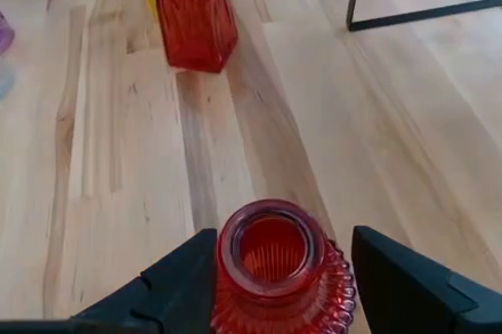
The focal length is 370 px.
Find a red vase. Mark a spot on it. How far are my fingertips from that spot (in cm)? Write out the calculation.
Where the fingertips would meet: at (287, 242), depth: about 10.9 cm
Red vase: at (194, 8), depth: about 28.2 cm
Ahead = object depth - fingertip depth = 28.2 - 10.9 = 17.3 cm
Right of the fingertips: about -5.4 cm
Down from the fingertips: about -14.9 cm
Distance = sqrt(ahead^2 + right^2 + down^2) = sqrt(17.3^2 + (-5.4)^2 + (-14.9)^2) = 23.5 cm
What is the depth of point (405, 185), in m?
0.25
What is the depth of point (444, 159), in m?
0.26
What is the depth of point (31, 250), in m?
0.24
